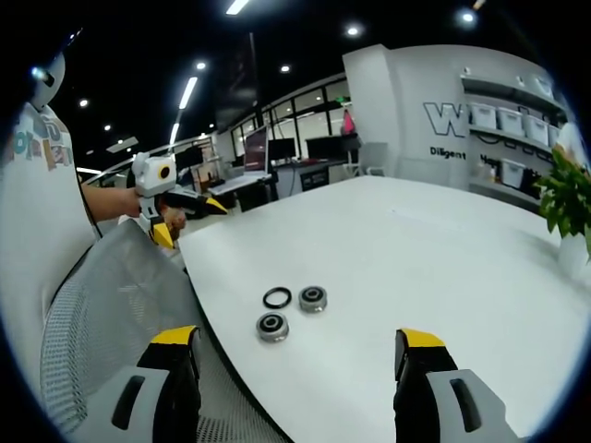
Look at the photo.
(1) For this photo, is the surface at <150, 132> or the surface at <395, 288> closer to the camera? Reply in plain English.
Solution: That's the surface at <395, 288>.
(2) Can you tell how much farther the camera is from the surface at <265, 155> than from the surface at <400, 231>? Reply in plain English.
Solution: Around 0.348 m, I think.
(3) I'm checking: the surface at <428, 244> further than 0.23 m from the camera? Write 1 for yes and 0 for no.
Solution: 1
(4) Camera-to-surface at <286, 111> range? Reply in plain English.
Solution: Maybe 3.481 m.
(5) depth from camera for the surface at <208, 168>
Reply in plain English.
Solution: About 3.384 m from the camera.
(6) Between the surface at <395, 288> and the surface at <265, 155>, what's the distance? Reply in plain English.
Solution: My estimate is 0.741 m.
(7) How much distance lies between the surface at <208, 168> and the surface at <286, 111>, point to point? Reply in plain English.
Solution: Around 1.982 m.
